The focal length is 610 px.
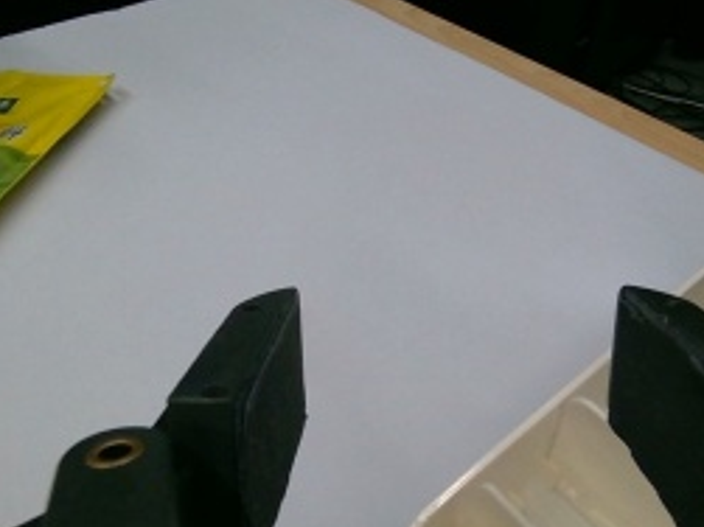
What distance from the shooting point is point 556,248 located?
13.65 inches

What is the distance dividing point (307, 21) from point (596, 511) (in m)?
0.487

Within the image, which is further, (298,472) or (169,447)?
(298,472)

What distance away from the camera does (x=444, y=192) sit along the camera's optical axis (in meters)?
0.385

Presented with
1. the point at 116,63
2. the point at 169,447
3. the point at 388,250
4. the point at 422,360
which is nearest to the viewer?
the point at 169,447

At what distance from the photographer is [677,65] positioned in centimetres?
199.2

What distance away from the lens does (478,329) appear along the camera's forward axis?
0.302 m

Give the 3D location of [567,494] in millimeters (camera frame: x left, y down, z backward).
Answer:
(-84, 90, -227)

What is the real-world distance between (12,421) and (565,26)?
5.385ft

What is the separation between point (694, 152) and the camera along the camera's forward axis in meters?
0.443

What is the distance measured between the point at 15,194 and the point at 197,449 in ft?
1.206

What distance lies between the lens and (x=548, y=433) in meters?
0.212

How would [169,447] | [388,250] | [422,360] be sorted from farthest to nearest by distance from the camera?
1. [388,250]
2. [422,360]
3. [169,447]

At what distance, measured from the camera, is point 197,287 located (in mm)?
326

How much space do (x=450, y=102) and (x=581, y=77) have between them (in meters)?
1.417

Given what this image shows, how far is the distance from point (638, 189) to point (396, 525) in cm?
27.5

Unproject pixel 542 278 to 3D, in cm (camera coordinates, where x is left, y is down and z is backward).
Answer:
(-10.5, 0.9, -32.8)

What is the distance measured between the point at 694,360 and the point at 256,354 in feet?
0.182

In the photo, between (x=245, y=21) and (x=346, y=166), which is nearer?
(x=346, y=166)

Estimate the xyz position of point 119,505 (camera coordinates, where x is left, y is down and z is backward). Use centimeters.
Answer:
(2.2, 2.3, -5.8)

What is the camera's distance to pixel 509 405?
0.270m

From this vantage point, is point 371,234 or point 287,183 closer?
point 371,234

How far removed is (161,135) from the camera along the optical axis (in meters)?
0.429
